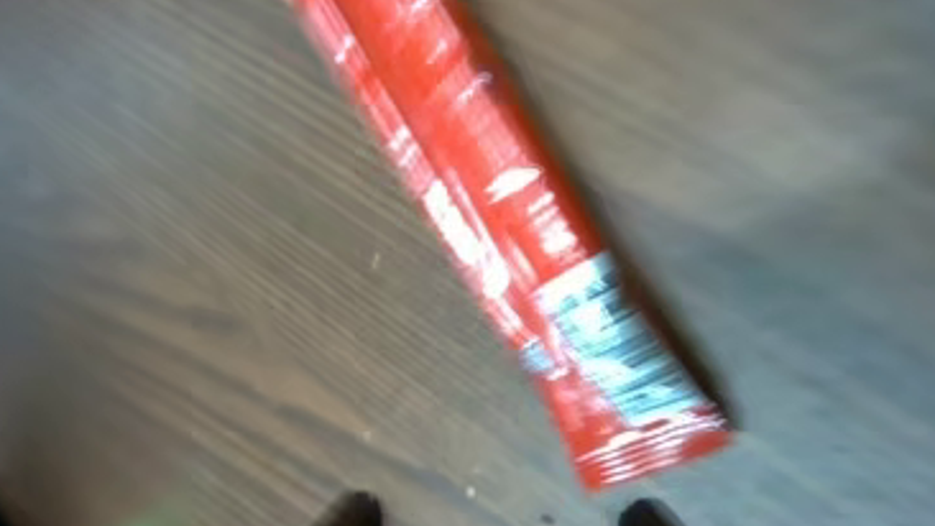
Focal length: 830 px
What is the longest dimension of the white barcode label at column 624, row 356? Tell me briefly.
The length of the white barcode label at column 624, row 356 is about 3.2 centimeters.
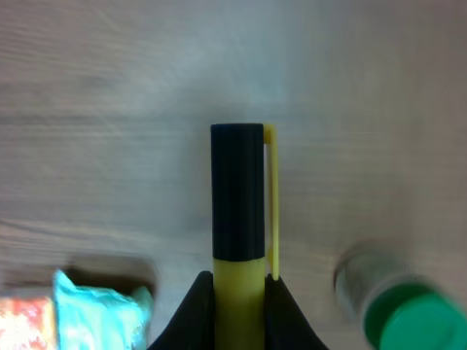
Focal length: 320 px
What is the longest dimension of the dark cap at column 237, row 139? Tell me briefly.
The length of the dark cap at column 237, row 139 is about 3.4 centimeters.
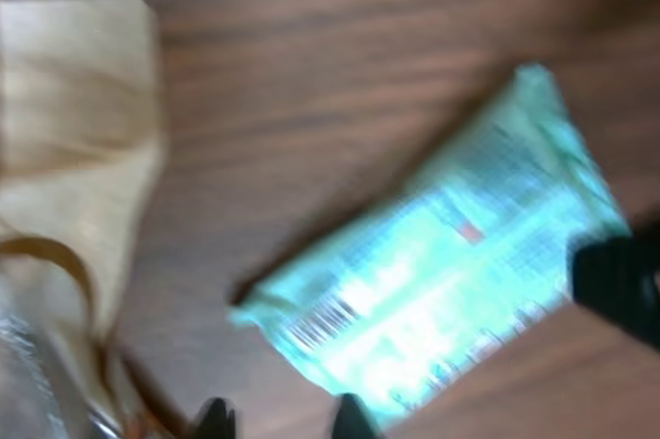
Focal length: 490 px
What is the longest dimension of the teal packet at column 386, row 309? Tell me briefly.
The length of the teal packet at column 386, row 309 is about 12.2 centimeters.
